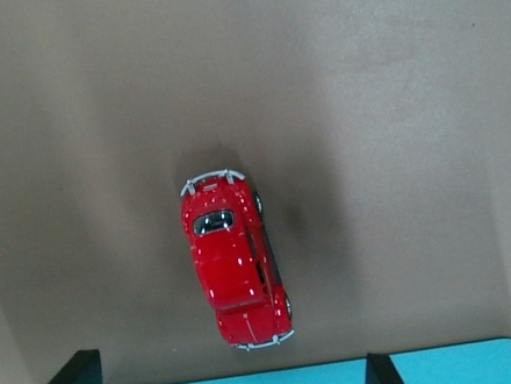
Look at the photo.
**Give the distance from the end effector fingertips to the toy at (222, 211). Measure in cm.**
About 10.4 cm from the toy at (222, 211).

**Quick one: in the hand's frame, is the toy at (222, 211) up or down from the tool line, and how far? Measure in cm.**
It's 4.3 cm up in the gripper's frame.

